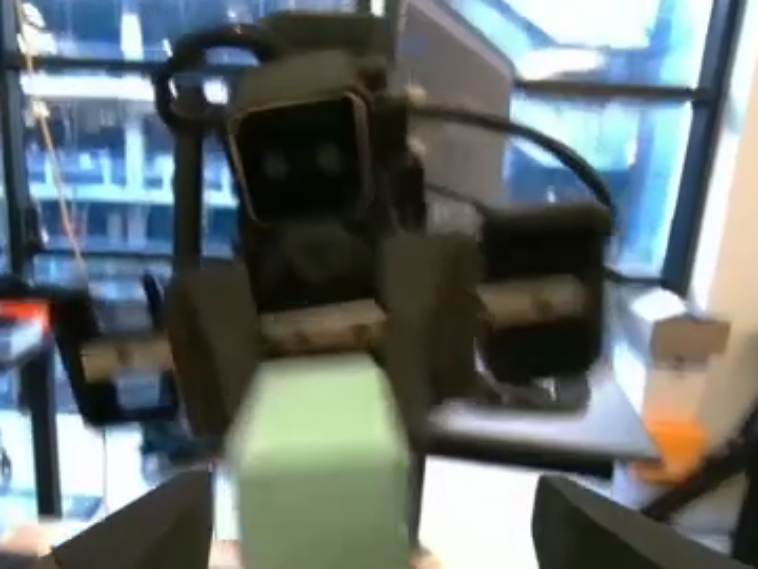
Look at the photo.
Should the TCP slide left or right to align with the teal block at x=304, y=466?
Going by the photo, left.
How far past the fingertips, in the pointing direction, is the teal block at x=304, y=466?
The teal block at x=304, y=466 is 0.014m ahead.
